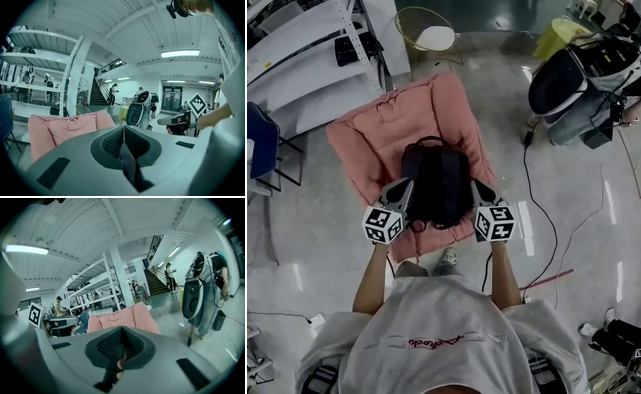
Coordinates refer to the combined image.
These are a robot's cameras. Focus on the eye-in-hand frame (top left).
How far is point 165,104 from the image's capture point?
4.738m

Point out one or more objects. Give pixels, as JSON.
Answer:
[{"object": "thin dark strap", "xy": [129, 165]}]

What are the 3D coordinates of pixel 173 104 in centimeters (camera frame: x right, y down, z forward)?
(460.0, 70.5, 424.7)

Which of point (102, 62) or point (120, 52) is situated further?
point (102, 62)

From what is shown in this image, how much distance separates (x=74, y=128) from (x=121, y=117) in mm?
1513

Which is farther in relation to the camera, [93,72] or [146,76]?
[146,76]

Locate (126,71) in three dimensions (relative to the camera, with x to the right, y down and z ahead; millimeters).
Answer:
(236, -1832, 3883)

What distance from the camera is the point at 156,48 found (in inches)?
59.24

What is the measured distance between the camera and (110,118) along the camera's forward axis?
56.0cm

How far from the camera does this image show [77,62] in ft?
3.372

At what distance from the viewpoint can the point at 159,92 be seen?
10.933 feet

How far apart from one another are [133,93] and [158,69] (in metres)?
2.245

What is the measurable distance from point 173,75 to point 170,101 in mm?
2514

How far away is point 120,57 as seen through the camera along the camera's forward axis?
83.37 inches

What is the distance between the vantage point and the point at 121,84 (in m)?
4.818

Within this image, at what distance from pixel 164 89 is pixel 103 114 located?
603.9 centimetres

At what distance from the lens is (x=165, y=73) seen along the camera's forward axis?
3065mm

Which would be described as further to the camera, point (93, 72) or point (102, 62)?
point (102, 62)
